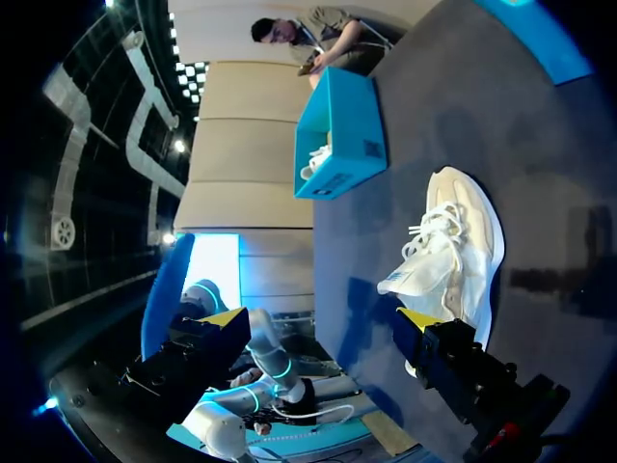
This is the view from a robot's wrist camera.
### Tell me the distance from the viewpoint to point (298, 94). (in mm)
About 2127 mm from the camera.

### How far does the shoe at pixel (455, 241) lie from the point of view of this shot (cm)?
Approximately 19.1 cm.

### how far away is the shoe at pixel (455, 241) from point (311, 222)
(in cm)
I'd say 194.6 cm.

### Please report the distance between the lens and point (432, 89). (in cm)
The camera is 26.8 cm from point (432, 89).

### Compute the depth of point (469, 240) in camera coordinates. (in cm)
Its depth is about 19.5 cm.

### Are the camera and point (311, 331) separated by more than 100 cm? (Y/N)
Y.

